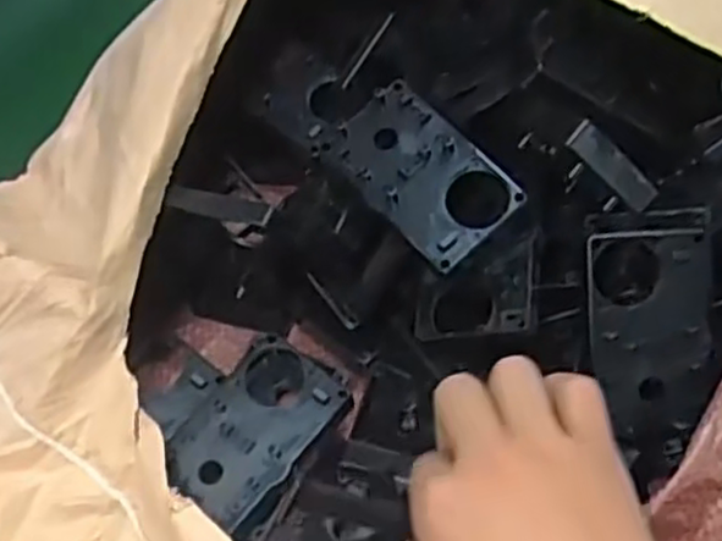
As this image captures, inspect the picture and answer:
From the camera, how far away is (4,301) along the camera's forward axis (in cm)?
45.8

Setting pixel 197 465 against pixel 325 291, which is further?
pixel 325 291

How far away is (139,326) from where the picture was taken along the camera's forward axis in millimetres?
539

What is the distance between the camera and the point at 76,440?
0.45 meters

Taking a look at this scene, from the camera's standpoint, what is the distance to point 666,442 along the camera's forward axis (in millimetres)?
429

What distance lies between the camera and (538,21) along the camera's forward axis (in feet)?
1.55

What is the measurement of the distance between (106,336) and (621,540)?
0.858ft

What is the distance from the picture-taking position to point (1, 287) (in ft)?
1.50

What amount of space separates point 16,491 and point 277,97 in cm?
27.5

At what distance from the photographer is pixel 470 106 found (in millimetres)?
474

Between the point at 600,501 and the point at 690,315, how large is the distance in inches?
5.28

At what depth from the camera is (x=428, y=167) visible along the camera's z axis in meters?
0.46

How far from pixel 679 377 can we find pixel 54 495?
31.3cm

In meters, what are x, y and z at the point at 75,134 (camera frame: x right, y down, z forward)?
(-0.174, -0.083, 0.550)

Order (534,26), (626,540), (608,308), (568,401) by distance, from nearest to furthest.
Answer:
1. (626,540)
2. (568,401)
3. (608,308)
4. (534,26)

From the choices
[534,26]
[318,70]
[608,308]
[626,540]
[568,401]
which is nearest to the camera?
[626,540]

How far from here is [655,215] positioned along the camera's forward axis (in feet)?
1.43

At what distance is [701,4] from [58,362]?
14.58 inches

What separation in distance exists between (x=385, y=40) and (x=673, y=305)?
237 millimetres

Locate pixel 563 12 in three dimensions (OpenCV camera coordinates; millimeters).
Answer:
(112, -143, 487)

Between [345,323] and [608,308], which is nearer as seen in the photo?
[608,308]

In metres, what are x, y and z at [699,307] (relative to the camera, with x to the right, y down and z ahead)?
(0.165, 0.018, 0.425)

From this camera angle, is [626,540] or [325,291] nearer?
[626,540]
